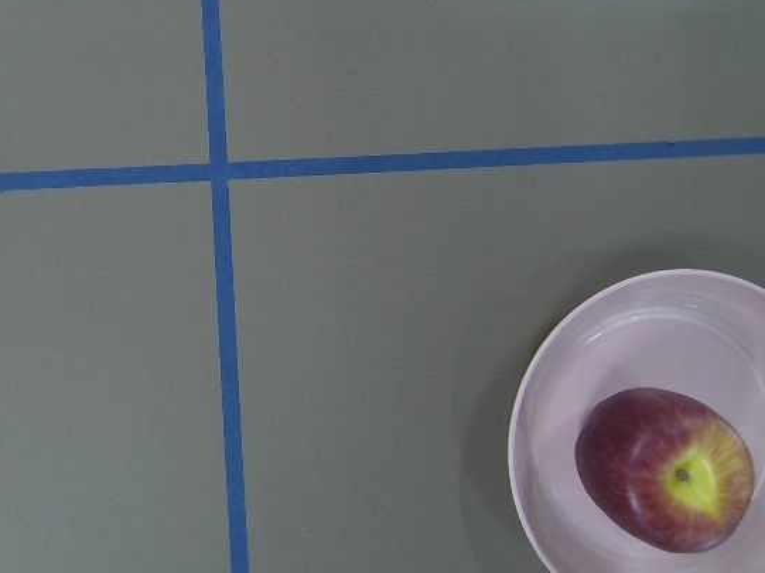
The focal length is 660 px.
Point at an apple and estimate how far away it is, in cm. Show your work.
Location: (662, 463)
Endpoints: (631, 534), (698, 400)
Apparent span = sqrt((698 - 631)**2 + (534 - 400)**2) = 150 px
Real span ~ 7.5 cm
Distance = focal length * real span / apparent span = 660 * 7.5 / 150 = 33.0 cm
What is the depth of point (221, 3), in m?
0.376
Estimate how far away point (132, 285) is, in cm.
37.2
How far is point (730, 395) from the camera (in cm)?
38.1
